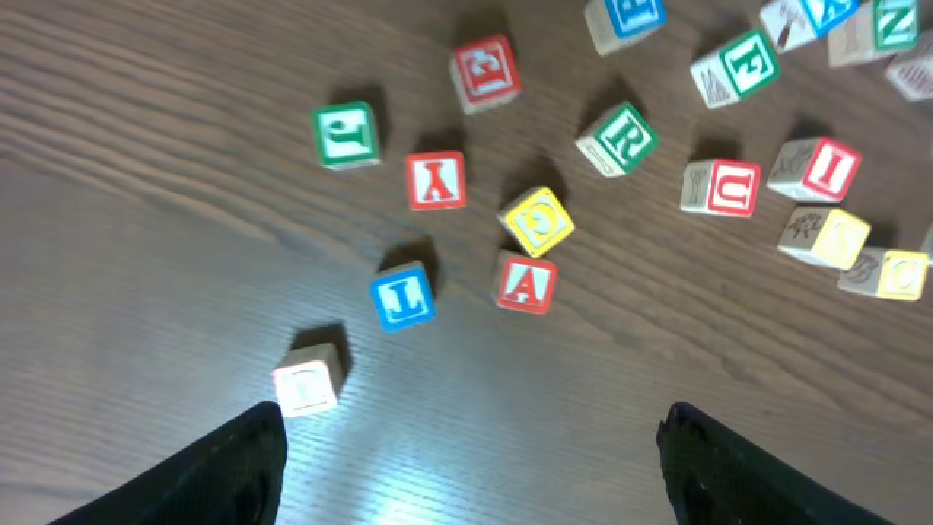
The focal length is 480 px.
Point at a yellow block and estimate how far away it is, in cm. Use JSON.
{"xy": [540, 223], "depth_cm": 26.6}
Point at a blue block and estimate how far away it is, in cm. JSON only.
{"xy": [400, 290], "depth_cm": 26.3}
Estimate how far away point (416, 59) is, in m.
0.276
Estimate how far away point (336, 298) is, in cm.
29.0
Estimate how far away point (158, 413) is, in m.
0.289
